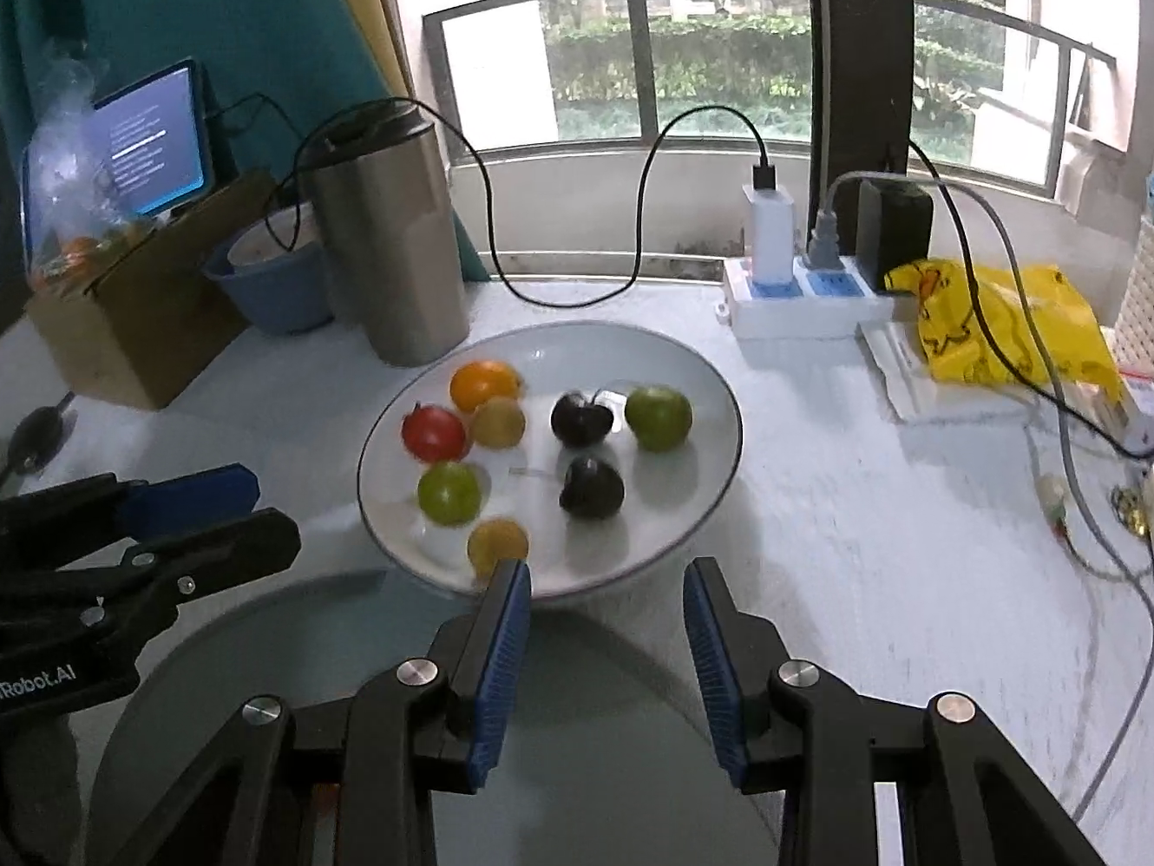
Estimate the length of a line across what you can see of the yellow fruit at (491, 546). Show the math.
True size ~ 2.6 cm
Opposite edges: (468, 561), (523, 527)
Size in pixels = sqrt((523 - 468)**2 + (561 - 527)**2) = 65 px
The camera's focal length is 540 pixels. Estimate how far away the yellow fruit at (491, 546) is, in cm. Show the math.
Distance from the camera = focal length * true size / size in pixels = 540 * 2.6 / 65 = 21.6 cm
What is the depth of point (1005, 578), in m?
0.173
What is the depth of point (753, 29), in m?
1.307
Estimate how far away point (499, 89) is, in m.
1.611
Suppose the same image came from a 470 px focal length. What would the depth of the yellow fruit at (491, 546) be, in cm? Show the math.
Distance from the camera = focal length * true size / size in pixels = 470 * 2.6 / 65 = 18.8 cm
